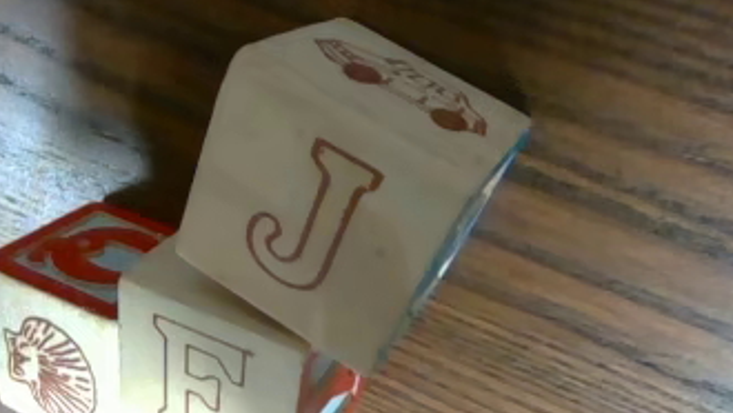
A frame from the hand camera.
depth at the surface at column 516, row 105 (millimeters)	101
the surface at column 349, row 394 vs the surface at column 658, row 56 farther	surface at column 349, row 394
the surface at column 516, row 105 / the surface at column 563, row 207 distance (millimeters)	16
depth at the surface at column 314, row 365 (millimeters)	96
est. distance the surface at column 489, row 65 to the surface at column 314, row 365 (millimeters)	47
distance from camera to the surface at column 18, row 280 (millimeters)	109
